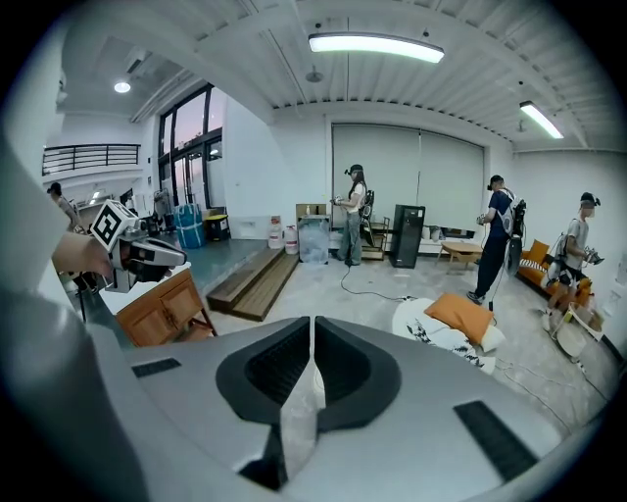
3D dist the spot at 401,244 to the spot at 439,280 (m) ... 0.84
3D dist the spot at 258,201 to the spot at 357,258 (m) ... 2.27
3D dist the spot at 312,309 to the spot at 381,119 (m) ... 3.32
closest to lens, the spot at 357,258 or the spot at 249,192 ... spot at 357,258
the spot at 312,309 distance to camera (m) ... 1.55
